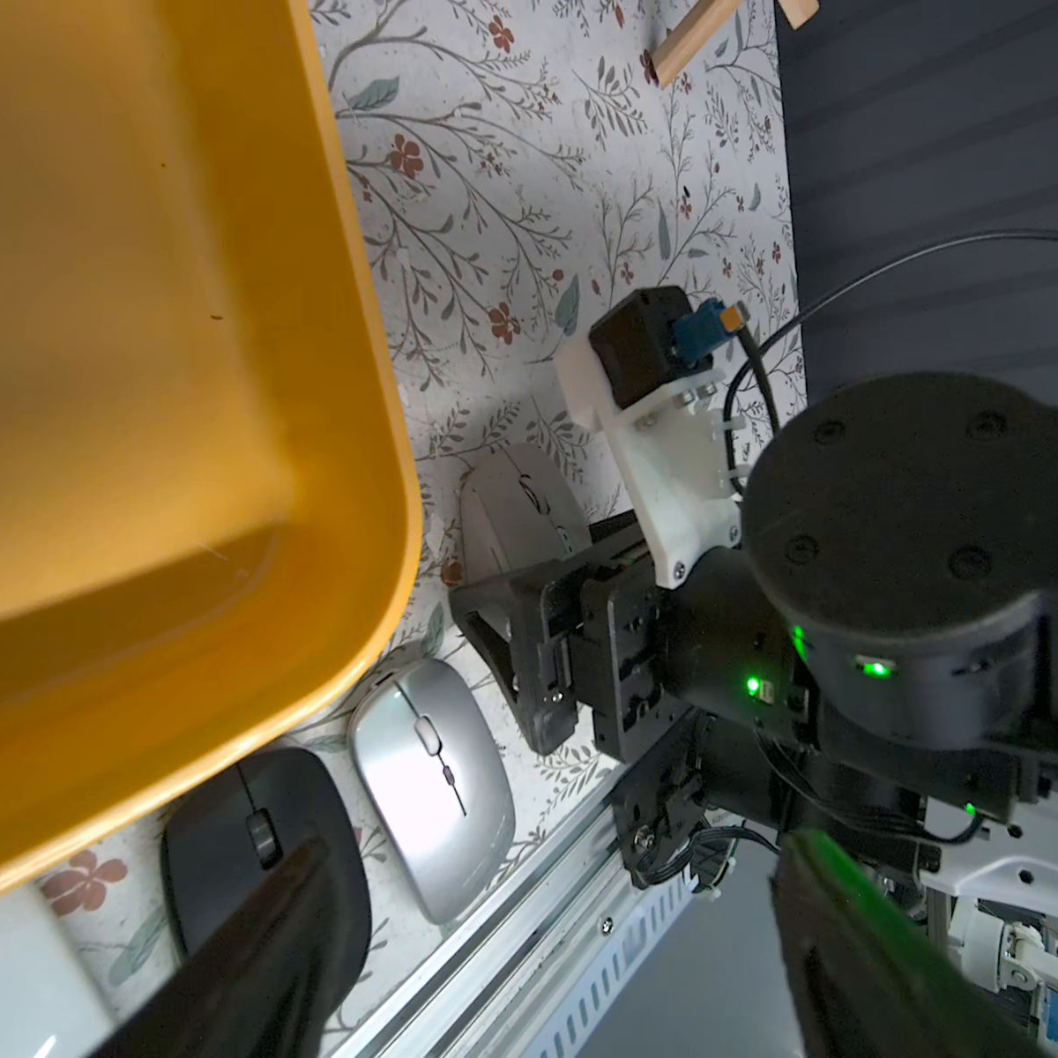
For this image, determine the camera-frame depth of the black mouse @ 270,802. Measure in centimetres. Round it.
19 cm
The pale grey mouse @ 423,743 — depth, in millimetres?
232 mm
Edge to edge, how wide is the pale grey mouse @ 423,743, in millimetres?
53 mm
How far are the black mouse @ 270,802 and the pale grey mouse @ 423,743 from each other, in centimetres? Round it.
6 cm
